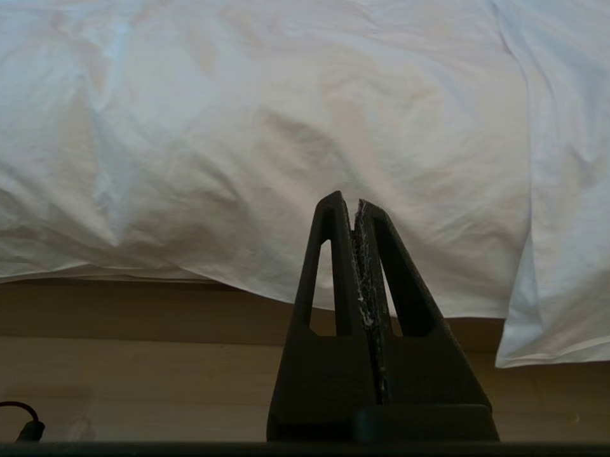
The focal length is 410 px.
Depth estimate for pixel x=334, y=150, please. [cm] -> roughly 43.4 centimeters
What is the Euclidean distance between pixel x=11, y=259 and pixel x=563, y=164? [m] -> roughly 0.666 meters
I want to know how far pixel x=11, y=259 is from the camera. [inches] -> roughly 21.7 inches
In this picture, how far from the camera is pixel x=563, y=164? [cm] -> roughly 40.1 centimeters
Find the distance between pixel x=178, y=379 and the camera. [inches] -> roughly 33.0 inches
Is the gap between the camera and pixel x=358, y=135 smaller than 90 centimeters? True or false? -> true
